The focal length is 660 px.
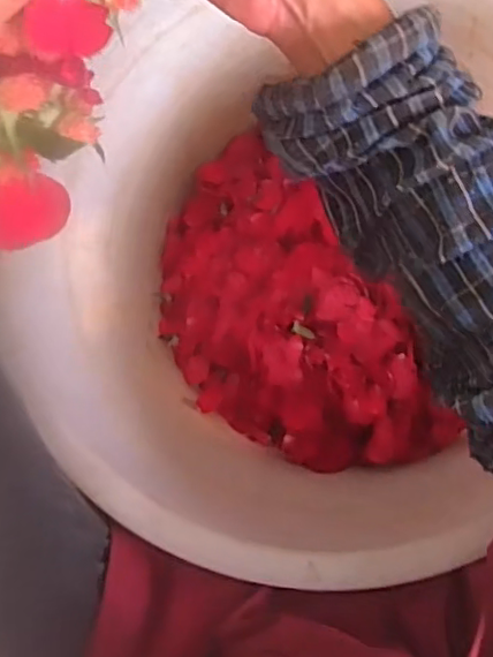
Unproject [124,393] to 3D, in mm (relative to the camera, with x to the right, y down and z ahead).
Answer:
(-103, 52, 644)

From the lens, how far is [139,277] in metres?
0.757

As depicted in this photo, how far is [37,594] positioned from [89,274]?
0.276 meters

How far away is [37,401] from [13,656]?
0.521ft

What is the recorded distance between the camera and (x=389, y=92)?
0.258 m

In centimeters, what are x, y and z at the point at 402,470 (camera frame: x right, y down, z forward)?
(14.8, 12.9, 63.3)

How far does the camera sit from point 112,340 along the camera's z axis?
669 mm

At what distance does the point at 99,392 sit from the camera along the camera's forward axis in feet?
2.005

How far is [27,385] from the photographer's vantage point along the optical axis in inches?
21.41

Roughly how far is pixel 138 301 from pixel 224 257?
0.100m

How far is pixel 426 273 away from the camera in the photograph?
0.955 feet

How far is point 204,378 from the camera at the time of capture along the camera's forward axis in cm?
74.2

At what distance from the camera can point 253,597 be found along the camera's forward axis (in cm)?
50.6

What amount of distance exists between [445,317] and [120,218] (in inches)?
19.62

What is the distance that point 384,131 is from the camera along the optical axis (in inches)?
10.53

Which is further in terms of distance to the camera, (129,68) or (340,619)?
(129,68)

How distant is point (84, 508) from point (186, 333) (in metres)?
0.251

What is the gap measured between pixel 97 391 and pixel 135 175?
0.798 feet

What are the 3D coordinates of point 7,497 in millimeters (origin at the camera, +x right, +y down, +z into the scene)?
(-152, 105, 502)
